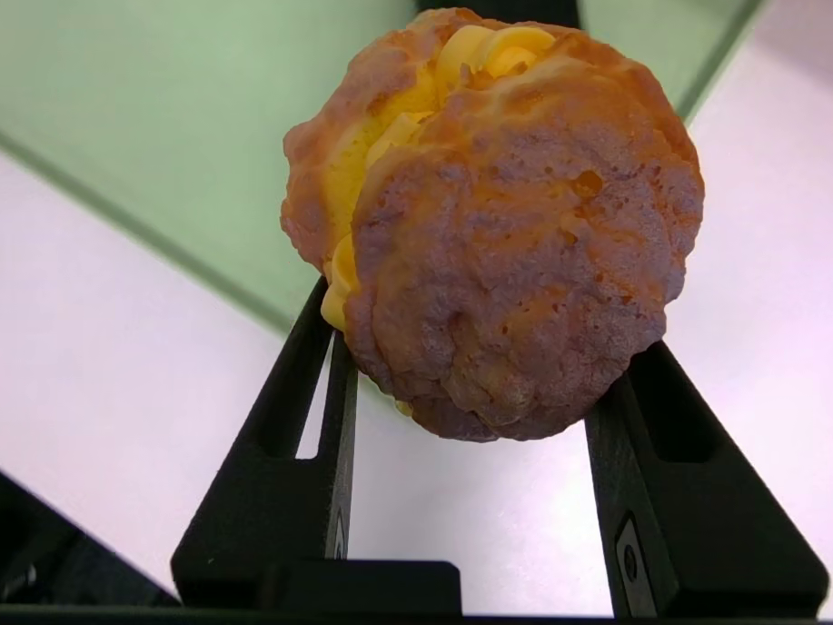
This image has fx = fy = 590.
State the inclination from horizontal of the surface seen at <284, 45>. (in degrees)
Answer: 0
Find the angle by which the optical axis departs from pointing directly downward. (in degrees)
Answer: 5
